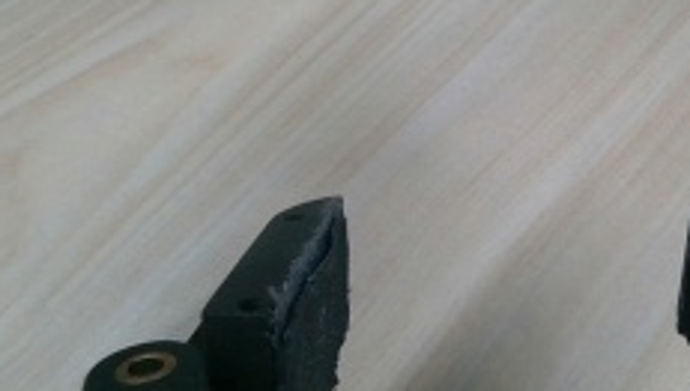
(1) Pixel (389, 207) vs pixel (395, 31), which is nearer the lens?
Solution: pixel (389, 207)
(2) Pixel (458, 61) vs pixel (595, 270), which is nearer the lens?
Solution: pixel (595, 270)
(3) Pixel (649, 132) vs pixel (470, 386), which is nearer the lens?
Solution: pixel (470, 386)
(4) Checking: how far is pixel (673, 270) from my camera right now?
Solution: 151 millimetres
